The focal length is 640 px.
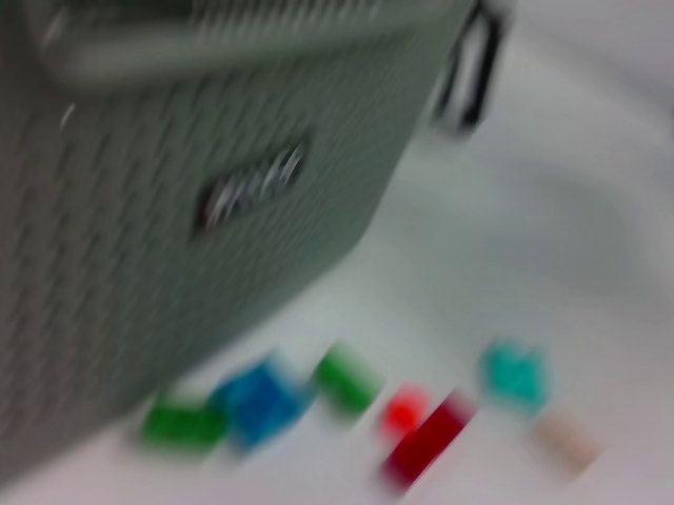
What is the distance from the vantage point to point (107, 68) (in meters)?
0.153

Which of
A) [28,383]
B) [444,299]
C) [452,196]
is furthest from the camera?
[452,196]

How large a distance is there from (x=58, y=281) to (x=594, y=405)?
311mm

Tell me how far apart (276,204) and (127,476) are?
124 millimetres

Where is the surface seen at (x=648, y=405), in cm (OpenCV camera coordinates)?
(19.3, 9.1, 39.3)

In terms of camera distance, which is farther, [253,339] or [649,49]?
[649,49]

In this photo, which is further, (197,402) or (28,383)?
(197,402)

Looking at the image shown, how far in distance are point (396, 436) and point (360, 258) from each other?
133 mm

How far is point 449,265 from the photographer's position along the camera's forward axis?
439 mm

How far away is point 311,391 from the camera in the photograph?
0.319m

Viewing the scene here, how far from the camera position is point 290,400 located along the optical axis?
0.972 feet

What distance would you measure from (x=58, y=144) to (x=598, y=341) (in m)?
0.372

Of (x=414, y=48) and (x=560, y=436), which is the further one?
(x=560, y=436)

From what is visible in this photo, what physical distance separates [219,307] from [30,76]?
0.486 ft

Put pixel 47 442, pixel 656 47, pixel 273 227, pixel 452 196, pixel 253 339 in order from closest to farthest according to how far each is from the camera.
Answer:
pixel 47 442 → pixel 273 227 → pixel 253 339 → pixel 452 196 → pixel 656 47

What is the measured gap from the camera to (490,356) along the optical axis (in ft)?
1.204

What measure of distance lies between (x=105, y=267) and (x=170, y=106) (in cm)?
5.6

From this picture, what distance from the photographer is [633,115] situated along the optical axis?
809 mm

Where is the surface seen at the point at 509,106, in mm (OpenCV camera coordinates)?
(195, -163, 701)

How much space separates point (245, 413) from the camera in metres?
0.284

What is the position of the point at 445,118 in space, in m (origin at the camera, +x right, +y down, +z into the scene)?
(0.100, -0.119, 0.554)

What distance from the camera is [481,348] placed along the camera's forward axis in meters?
0.384

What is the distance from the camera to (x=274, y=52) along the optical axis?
195mm
